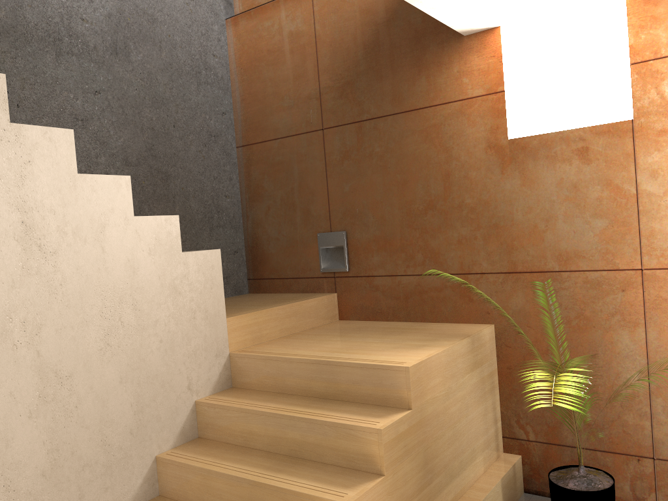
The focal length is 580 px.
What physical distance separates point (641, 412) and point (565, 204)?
1077 millimetres

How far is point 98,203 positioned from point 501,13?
212 cm

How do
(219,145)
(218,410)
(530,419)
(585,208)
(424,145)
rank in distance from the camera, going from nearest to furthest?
(218,410), (585,208), (530,419), (424,145), (219,145)

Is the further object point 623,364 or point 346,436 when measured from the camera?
point 623,364

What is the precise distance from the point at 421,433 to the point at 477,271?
1117mm

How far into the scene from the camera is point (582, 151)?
288cm

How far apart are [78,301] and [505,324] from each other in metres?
2.15

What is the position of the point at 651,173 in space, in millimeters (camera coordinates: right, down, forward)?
(1488, -362, 2712)

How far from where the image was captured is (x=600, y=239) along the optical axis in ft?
9.38

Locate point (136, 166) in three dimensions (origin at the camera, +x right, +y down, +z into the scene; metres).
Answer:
(-1.21, -0.51, 3.54)

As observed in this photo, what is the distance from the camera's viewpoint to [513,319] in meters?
2.83

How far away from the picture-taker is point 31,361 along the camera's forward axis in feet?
7.14

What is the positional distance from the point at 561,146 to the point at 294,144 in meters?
1.74

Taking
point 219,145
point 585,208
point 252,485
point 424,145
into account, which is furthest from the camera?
point 219,145

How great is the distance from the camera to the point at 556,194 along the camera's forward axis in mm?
2964

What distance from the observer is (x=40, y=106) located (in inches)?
121

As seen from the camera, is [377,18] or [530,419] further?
[377,18]

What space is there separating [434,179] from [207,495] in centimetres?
204

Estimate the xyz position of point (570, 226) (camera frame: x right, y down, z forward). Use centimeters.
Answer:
(120, -12, 294)

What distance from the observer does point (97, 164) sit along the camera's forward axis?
10.9 feet

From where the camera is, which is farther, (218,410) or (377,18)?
(377,18)

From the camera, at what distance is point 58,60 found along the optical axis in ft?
10.4

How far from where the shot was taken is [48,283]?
7.36ft
